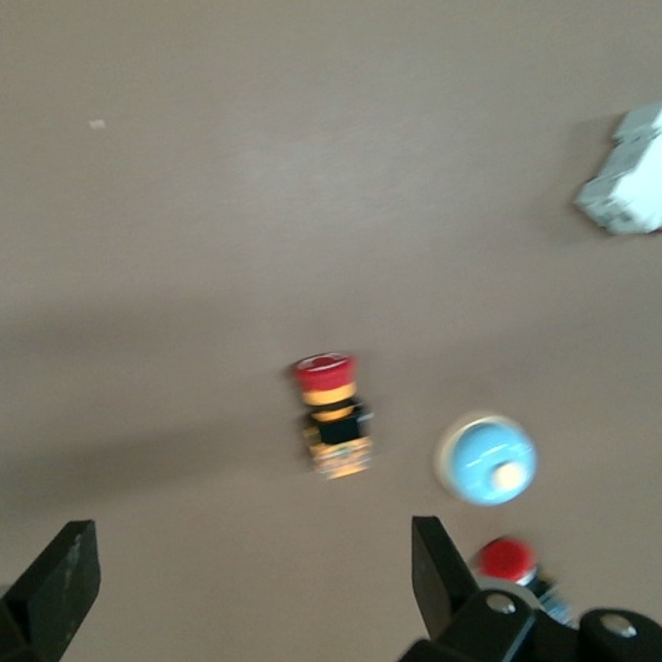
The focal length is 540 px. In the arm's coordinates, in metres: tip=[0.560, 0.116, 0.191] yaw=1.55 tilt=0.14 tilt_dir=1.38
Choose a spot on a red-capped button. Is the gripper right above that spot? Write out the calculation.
Red-capped button: at (328, 371)
Where the gripper would land: (230, 382)
Gap right in the image ~ 0.060 m
Gap up in the image ~ 0.011 m
Image right, in the arm's axes = (cos(yaw), sin(yaw)) = (cos(1.55), sin(1.55)) = (0.021, 1.000)
Image up, in the arm's axes = (-sin(yaw), cos(yaw)) = (-1.000, 0.021)
Move = gap right * image right + gap up * image up = 0.060 * (0.021, 1.000) + 0.011 * (-1.000, 0.021) = (-0.010, 0.060) m
New position = tip + move = (0.560, 0.116) + (-0.010, 0.060) = (0.550, 0.176) m
Distance to move = sqrt((-0.010)**2 + 0.060**2) = 0.061 m
Lined up (within 0.02 m)? 0.061 >= 0.02, so no
